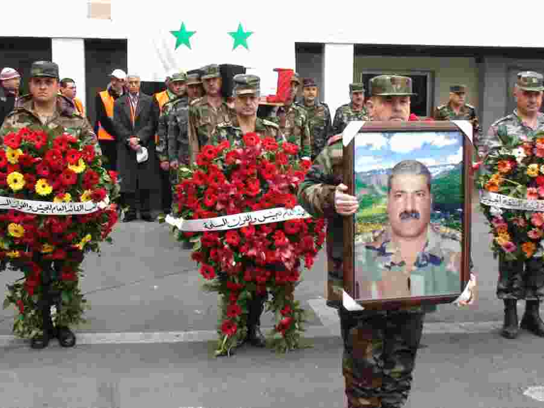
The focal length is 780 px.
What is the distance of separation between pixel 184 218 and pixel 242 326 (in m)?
0.90

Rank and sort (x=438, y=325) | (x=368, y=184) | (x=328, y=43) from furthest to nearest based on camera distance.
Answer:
(x=328, y=43) > (x=438, y=325) > (x=368, y=184)

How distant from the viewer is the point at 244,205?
5.20 metres

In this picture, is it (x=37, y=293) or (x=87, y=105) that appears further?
(x=87, y=105)

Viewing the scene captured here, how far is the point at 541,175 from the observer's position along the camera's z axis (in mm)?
5691

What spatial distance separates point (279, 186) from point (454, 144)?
1818 mm

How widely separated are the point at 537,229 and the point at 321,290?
7.89 ft

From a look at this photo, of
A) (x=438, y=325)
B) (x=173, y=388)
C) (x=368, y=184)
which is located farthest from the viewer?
(x=438, y=325)

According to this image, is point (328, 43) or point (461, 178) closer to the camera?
point (461, 178)

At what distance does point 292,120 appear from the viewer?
994 cm

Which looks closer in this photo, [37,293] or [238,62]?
[37,293]

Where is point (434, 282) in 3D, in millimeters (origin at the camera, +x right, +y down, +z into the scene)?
(764, 368, 3658)

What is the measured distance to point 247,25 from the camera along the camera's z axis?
22.9 ft

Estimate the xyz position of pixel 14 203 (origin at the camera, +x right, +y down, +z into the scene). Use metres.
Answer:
(-1.74, 0.00, 5.31)

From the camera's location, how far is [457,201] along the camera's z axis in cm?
365

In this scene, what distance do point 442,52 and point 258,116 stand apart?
31.6ft

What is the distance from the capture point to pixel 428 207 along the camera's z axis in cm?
359

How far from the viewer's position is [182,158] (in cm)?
975

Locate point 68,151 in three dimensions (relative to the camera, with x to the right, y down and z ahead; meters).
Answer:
(-1.39, -0.36, 5.37)

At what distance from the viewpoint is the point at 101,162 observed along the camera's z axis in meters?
5.76

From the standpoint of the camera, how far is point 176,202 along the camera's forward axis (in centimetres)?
554

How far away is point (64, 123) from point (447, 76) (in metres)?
12.0

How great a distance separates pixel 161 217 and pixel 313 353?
150 centimetres
